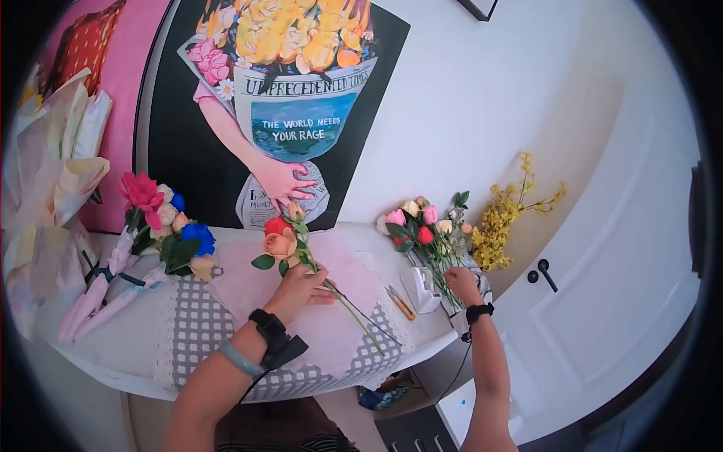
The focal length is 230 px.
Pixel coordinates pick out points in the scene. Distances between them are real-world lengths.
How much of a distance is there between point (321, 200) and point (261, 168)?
0.526 ft

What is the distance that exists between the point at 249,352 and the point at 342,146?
419 mm

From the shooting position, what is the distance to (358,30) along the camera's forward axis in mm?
334

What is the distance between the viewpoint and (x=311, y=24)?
0.982 feet

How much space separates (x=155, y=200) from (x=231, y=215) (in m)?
0.221

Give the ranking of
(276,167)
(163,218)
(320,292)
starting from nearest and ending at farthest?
(163,218) < (320,292) < (276,167)

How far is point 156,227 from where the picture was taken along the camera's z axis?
26.0 centimetres

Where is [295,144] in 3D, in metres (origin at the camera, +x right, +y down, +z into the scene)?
(-0.115, -0.148, 0.431)

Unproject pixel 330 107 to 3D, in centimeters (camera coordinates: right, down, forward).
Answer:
(-4.5, -22.0, 41.4)

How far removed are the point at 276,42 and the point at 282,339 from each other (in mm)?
478

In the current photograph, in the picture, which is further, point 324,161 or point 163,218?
point 324,161

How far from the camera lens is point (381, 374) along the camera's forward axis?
1.470ft

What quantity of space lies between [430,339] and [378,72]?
58.2 centimetres

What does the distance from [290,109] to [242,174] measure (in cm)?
15.9

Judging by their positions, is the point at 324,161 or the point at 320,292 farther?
the point at 324,161

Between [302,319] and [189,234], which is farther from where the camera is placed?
[302,319]

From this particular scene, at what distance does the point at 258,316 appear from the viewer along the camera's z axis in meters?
0.278

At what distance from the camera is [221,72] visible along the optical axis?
0.294 metres

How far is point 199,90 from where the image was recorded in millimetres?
293

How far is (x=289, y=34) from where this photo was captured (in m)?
0.299

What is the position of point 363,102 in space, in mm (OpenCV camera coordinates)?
(20, -241, 432)

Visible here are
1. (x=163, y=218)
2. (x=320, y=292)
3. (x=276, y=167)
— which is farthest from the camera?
(x=276, y=167)

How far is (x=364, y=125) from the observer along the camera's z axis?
1.513ft
